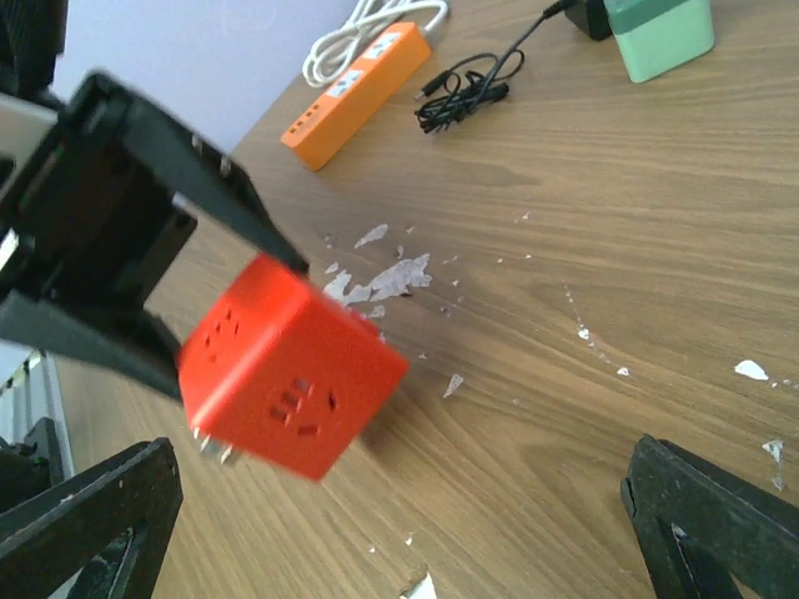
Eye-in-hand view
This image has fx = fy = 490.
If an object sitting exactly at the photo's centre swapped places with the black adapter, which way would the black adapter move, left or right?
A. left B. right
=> A.
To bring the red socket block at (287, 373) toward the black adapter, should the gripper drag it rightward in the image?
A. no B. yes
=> B.
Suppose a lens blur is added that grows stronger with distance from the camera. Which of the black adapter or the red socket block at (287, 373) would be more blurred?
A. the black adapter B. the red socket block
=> A.
